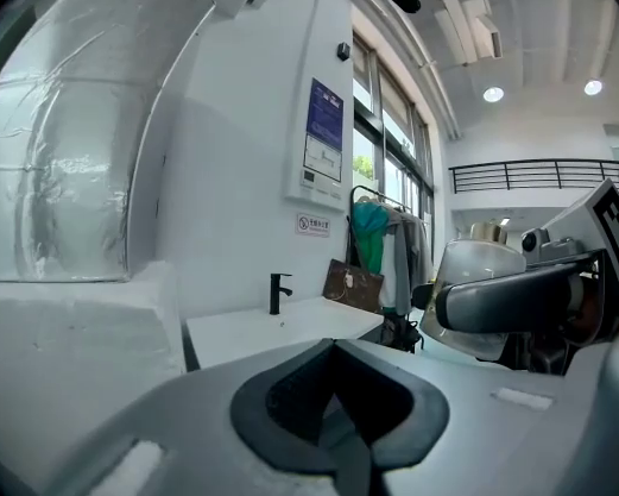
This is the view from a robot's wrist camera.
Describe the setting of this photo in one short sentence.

It is a bright indoor room with white walls, tall windows and a railed upper level.

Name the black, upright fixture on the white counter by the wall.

A faucet

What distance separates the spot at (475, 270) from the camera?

Approximately 8.9 centimeters.

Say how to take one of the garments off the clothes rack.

Lift it by its hanger

